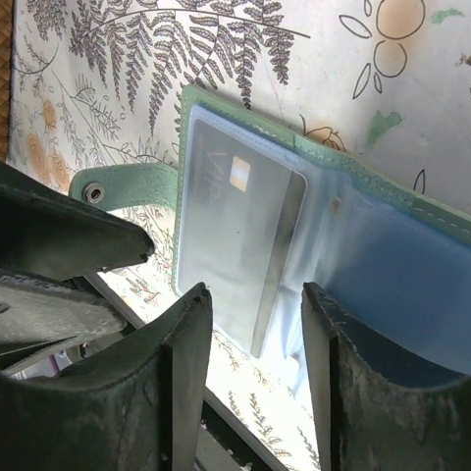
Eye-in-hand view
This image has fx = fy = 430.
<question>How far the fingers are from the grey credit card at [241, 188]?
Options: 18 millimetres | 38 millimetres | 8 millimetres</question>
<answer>38 millimetres</answer>
